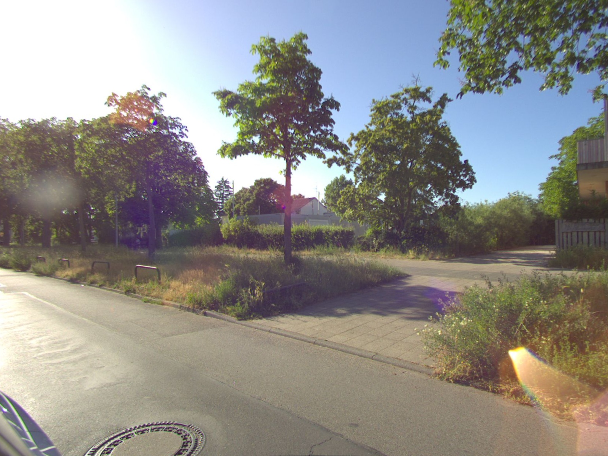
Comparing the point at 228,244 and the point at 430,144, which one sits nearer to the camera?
the point at 430,144

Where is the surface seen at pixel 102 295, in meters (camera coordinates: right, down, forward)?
(-5.53, 1.81, 10.62)

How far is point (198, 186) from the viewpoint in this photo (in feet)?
132

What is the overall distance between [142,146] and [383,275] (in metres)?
10.3

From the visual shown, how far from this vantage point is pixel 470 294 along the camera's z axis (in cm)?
821

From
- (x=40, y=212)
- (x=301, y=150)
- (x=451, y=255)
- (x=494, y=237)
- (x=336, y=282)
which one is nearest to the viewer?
(x=336, y=282)

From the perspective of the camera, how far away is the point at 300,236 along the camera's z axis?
2242cm

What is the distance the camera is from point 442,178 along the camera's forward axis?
1548cm

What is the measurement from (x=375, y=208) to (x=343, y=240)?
279 cm

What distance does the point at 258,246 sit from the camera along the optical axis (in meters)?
25.0

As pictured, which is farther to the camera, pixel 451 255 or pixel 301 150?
pixel 451 255

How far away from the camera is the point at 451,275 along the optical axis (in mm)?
10991

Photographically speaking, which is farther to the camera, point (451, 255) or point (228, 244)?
point (228, 244)

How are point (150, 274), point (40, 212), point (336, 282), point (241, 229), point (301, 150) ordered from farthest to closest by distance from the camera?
point (40, 212) > point (241, 229) > point (150, 274) > point (301, 150) > point (336, 282)

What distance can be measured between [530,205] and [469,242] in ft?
44.4

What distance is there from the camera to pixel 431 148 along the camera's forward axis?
17.0 m

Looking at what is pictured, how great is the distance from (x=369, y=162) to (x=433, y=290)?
8.75 metres

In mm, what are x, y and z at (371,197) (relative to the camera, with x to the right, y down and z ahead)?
(3138, -1382, 17370)

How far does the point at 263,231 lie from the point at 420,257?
12.0 meters

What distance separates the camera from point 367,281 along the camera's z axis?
31.0 feet

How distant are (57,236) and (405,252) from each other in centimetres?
6094

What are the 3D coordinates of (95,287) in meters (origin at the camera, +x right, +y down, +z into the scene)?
(-6.51, 1.80, 12.15)

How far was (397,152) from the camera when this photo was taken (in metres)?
15.9
